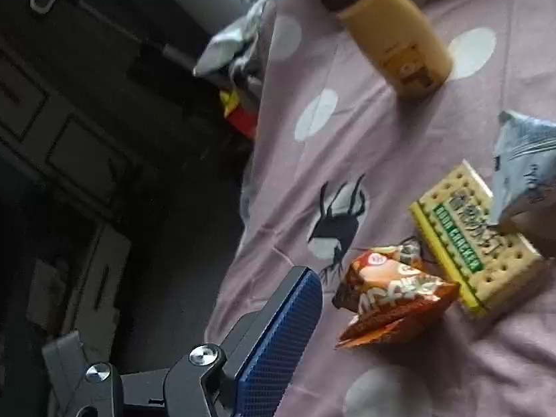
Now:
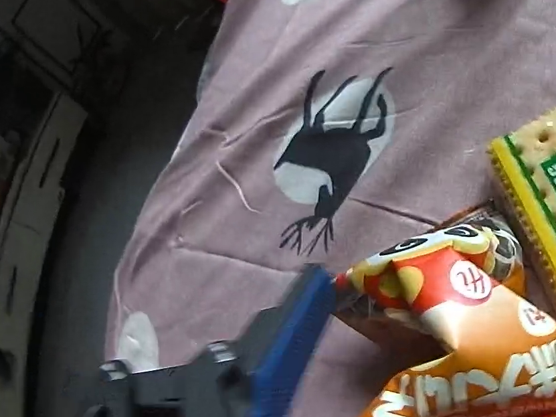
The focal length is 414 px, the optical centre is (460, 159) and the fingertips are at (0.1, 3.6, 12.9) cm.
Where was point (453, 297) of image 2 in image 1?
[367, 266]
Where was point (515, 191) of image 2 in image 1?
[421, 226]
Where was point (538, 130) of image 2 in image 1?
[432, 193]
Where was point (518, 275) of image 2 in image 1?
[417, 262]
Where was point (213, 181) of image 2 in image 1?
[271, 258]
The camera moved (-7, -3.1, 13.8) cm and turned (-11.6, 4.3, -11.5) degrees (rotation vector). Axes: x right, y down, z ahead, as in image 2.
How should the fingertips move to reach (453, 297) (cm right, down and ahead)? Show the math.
In image 1: (367, 266)
Lens distortion: small
With the camera's turn undone = (367, 266) rotated by (11.6, -4.3, 11.5) degrees = (326, 158)
Shift in y = 158 − 297 = -139 px
Pixels from centre = 158 − 159 = -1 px
Depth = (focal length × move down − pixels from centre × move ahead) / shift = (414 × (-3.1) − (-1) × 13.8) / (-139) = (-1283.4 − (-13.8)) / (-139) = -1269.6 / (-139) = 9.1 cm
Right of the camera ≈ -0.2 cm
Down from the camera ≈ 3.2 cm
From the fingertips = (right, down, depth) − fingertips = (-0.2, 3.2, 9.1) − (0.1, 3.6, 12.9) = (-0.3, -0.4, -3.8) cm
Between the fingers? maybe
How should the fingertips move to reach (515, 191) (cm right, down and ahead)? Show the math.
In image 1: (421, 226)
Lens distortion: small
With the camera's turn undone = (421, 226) rotated by (11.6, -4.3, 11.5) degrees = (386, 130)
Shift in x = 386 − 515 = -129 px
Pixels from centre = 386 − 460 = -74 px
Depth = (focal length × move right − pixels from centre × move ahead) / shift = (414 × (-7) − (-74) × 13.8) / (-129) = (-2898 − (-1021.2)) / (-129) = -1876.8 / (-129) = 14.5 cm
Right of the camera = (x − centre x) × depth / focal length = (515 − 460) × 14.5 / 414 = 1.9 cm
Down from the camera = (y − centre y) × depth / focal length = (191 − 159) × 14.5 / 414 = 1.1 cm
From the fingertips = (right, down, depth) − fingertips = (1.9, 1.1, 14.5) − (0.1, 3.6, 12.9) = (1.8, -2.5, 1.6) cm
Between the fingers? no
